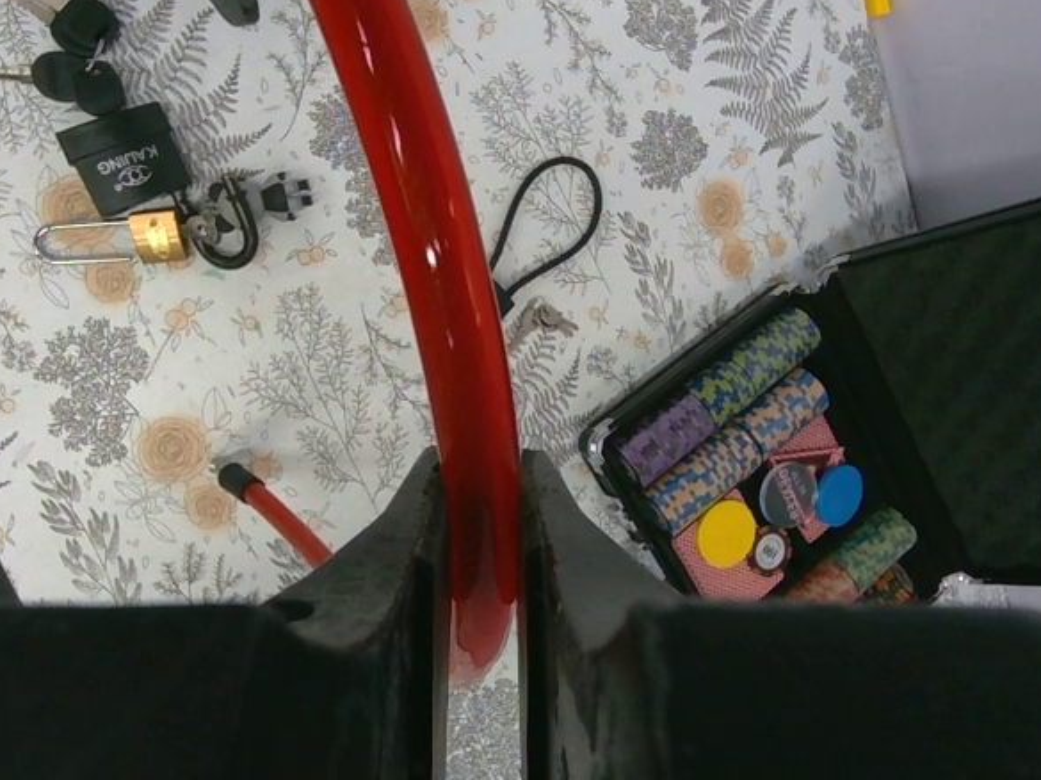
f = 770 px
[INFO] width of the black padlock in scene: 0.052 m
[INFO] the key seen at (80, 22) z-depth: 0.416 m
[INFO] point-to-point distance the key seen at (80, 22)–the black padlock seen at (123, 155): 0.078 m
